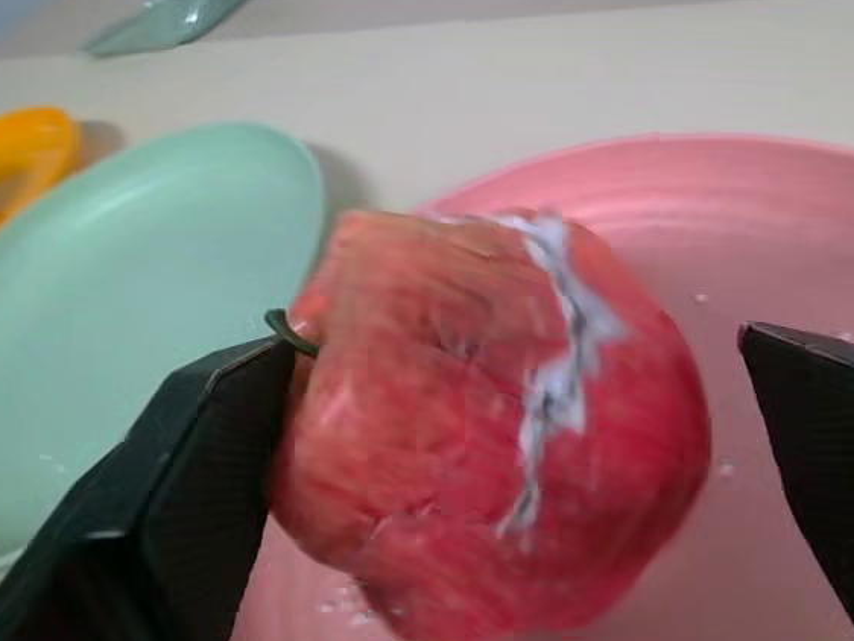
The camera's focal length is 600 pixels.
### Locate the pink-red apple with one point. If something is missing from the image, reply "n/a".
(x=480, y=457)

